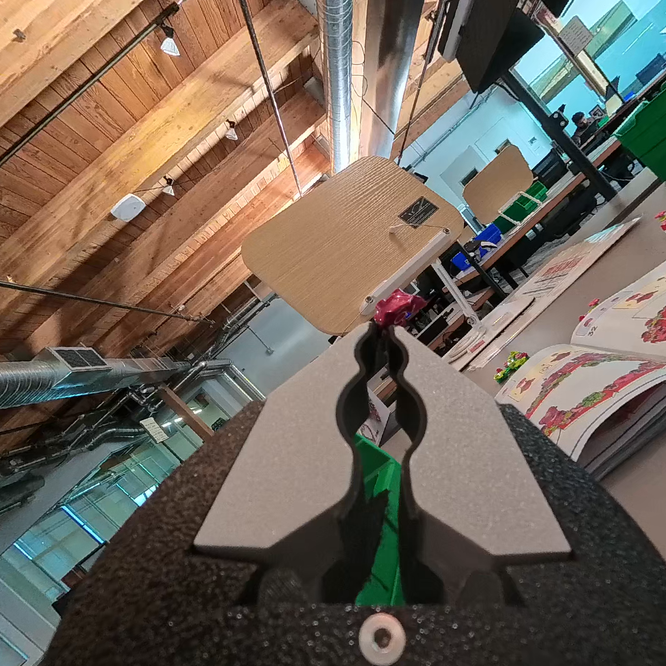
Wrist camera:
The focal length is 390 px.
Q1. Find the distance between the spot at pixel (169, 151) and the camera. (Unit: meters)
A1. The spot at pixel (169, 151) sits about 3.583 m away.

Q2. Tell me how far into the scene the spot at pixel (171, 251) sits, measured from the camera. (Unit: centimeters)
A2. Depth: 483.2 cm.

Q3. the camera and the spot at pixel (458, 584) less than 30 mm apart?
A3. No

